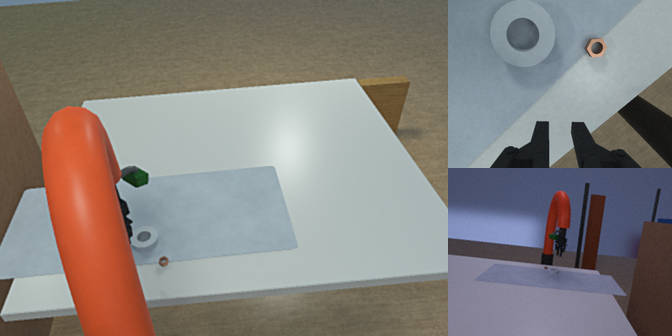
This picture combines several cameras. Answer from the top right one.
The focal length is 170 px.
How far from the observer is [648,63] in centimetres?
20.7

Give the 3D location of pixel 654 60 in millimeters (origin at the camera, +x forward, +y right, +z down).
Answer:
(207, 111, -28)

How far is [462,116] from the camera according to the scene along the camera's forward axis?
19.5 centimetres

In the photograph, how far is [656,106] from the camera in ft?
3.553

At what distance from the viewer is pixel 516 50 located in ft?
0.529

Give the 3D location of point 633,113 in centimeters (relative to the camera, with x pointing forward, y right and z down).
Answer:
(50.3, 21.1, 8.4)

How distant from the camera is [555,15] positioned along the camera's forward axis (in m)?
0.174

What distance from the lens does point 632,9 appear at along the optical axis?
0.185 metres

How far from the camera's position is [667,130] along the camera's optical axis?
1.304 feet

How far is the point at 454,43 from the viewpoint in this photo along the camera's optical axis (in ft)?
0.552

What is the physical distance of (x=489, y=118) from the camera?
0.659 ft

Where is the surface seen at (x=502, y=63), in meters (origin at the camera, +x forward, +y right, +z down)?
(0.182, -0.066, -0.023)
